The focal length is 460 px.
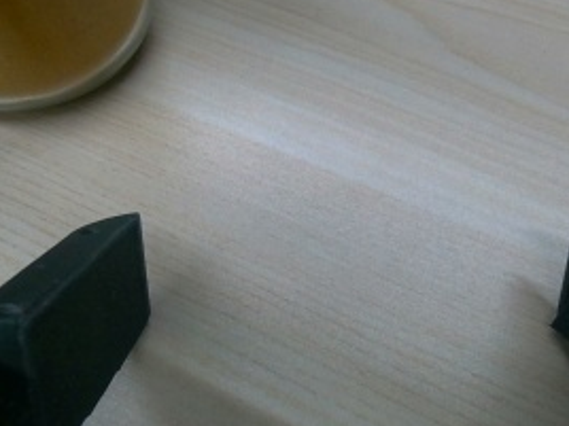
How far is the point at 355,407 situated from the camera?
12.2 cm

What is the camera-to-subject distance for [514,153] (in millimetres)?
154

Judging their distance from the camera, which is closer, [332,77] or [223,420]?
[223,420]

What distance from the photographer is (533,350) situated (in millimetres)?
125

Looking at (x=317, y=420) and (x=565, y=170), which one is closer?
(x=317, y=420)

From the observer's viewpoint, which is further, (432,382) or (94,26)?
(94,26)

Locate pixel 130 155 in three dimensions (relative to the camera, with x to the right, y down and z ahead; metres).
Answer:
(-0.053, -0.020, 0.162)

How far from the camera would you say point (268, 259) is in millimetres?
142

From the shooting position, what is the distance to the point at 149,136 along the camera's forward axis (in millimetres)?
165

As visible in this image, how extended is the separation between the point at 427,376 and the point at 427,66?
114 millimetres

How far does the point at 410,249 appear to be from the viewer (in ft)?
0.461

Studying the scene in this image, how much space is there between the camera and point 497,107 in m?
0.163

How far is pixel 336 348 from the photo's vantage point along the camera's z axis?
12.9 cm

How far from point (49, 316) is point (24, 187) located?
0.359 feet

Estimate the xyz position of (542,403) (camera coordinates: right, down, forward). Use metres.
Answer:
(0.068, 0.051, 0.119)

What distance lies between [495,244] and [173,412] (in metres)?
0.105

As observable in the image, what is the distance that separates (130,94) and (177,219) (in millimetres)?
57

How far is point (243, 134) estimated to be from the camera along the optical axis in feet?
0.536

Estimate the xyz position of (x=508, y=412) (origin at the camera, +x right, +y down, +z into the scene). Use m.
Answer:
(0.059, 0.053, 0.119)

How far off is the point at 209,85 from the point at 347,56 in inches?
2.15

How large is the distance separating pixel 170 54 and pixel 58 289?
0.451ft
